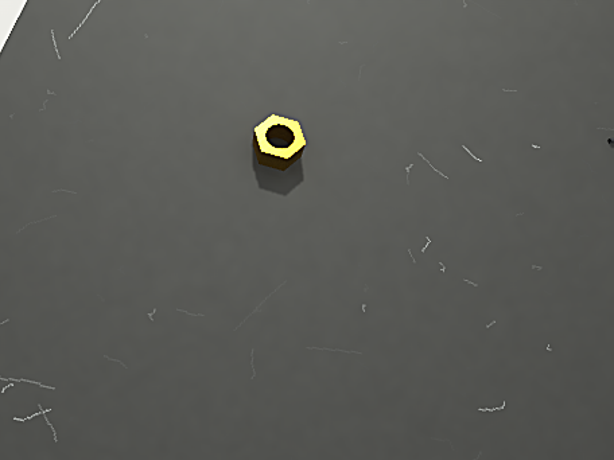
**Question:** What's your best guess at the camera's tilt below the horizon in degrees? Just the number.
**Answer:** 62

